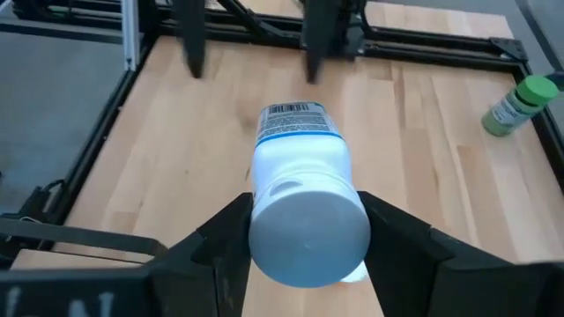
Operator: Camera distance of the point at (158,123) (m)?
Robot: Around 0.474 metres.
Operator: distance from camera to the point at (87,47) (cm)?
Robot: Roughly 152.7 centimetres from the viewpoint.
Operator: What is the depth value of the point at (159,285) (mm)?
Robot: The depth is 41 millimetres.
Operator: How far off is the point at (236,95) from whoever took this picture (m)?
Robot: Estimated at 0.508 metres.
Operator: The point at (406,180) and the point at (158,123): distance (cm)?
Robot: I get 41.1 centimetres.
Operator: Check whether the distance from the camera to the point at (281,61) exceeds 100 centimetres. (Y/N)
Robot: N.
